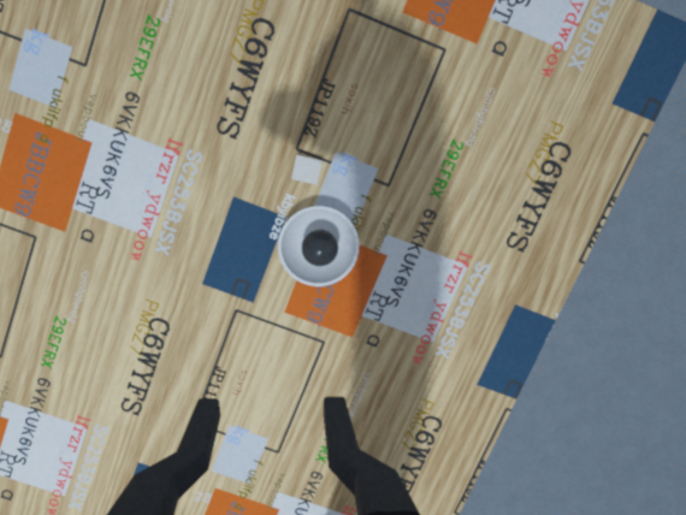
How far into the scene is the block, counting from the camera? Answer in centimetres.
40.1
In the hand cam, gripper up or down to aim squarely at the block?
up
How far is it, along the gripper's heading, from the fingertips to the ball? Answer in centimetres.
23.2
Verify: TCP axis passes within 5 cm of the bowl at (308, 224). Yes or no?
yes
